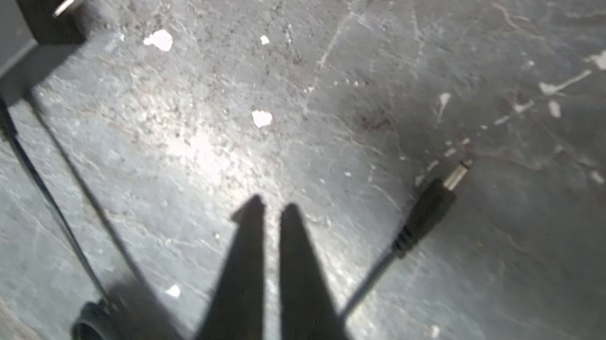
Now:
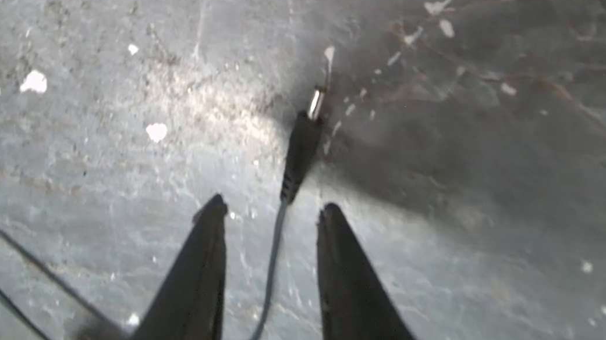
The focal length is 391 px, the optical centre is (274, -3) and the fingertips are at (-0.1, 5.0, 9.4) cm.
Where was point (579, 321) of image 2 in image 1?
out of view
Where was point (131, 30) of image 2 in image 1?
[268, 23]
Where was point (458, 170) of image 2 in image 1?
[536, 236]
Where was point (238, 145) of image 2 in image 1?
[336, 153]
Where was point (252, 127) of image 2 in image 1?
[354, 141]
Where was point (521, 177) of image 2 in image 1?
[593, 260]
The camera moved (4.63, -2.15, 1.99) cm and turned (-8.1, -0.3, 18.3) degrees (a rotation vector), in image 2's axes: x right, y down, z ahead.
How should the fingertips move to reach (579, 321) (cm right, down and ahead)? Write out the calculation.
Same point in image 1: out of view, so can't triangulate
Depth by eye ≈ 10.4 cm
Right of the camera ≈ 8.2 cm
Down from the camera ≈ 8.1 cm
Offset = (right, down, depth) - fingertips = (8.2, 8.1, 10.4) - (-0.1, 5.0, 9.4) = (8.3, 3.1, 1.0) cm
Between the fingers? no
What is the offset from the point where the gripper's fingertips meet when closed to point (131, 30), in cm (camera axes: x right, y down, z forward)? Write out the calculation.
Same point in image 1: (268, 23)
Lens distortion: small
With the camera's turn undone = (268, 23) rotated by (8.1, 0.3, -18.3) degrees = (270, -31)
Parallax in x = 270 - 131 = 139 px
Pixels from centre = 270 - 274 = -4 px
Depth = (focal length * move right - pixels from centre * move ahead) / parallax = (391 * 4.63 - (-4) * 1.99) / 139 = (1810.33 - (-7.96)) / 139 = 1818.29 / 139 = 13.1 cm
Right of the camera = (x - centre x) * depth / focal length = (131 - 274) * 13.1 / 391 = -4.8 cm
Down from the camera = (y - centre y) * depth / focal length = (30 - (-3)) * 13.1 / 391 = 1.1 cm
Offset = (right, down, depth) - fingertips = (-4.8, 1.1, 13.1) - (-0.1, 5.0, 9.4) = (-4.7, -3.9, 3.7) cm
Between the fingers? no
